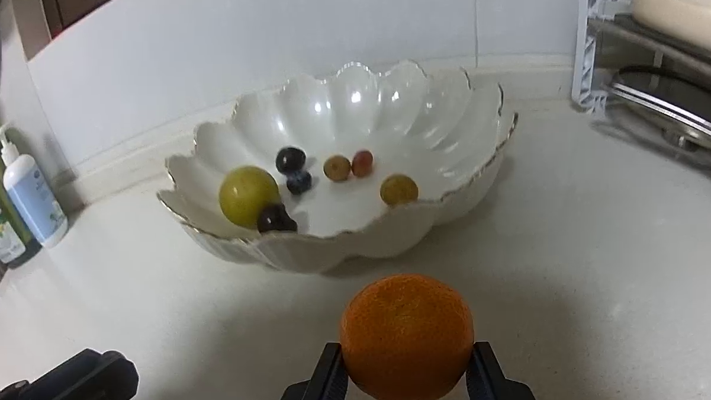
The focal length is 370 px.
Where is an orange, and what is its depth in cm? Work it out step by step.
Pixel: (406, 331)
Opposite edges: (342, 346), (473, 332)
Apparent size = sqrt((473 - 342)**2 + (346 - 332)**2) = 132 px
Physical size ~ 4.1 cm
Distance = focal length * physical size / apparent size = 370 * 4.1 / 132 = 11.5 cm
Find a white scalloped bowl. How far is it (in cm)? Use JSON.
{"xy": [436, 130], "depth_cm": 32.5}
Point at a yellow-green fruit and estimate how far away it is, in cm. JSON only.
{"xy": [248, 189], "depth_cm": 24.4}
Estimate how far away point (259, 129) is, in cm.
34.3
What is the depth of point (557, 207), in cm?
27.0
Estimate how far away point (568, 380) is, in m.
0.171
